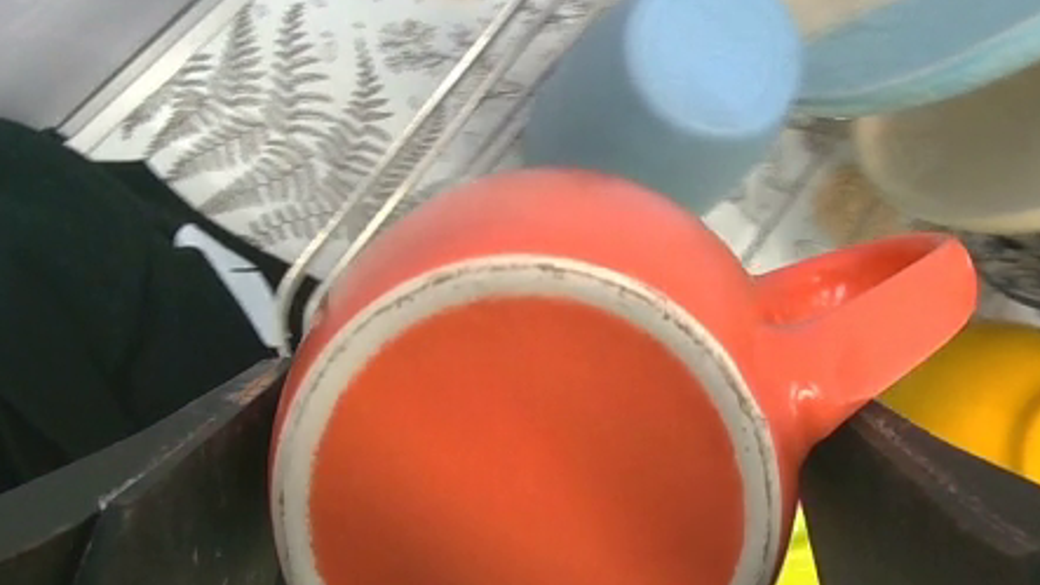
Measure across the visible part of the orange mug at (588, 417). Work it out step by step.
Actual size ≈ 6.1 cm
Edge pixels: (361, 258), (783, 555)
Size in pixels = √((783 − 361)² + (555 − 258)²) = 516 px
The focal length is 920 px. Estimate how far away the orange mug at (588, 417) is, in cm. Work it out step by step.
Distance = focal length × actual size / size in pixels = 920 × 6.1 / 516 = 10.9 cm
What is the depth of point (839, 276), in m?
0.139
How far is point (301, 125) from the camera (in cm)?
36.6
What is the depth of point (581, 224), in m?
0.109
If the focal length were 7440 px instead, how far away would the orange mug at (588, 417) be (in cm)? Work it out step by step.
Distance = focal length × actual size / size in pixels = 7440 × 6.1 / 516 = 88.0 cm
